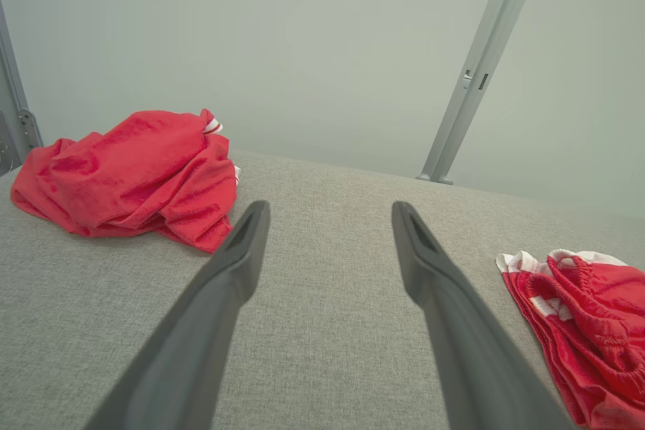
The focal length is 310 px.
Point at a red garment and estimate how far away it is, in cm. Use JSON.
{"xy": [126, 183], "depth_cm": 23.3}
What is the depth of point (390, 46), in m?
0.630
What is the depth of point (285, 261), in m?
0.264
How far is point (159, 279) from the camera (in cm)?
22.9
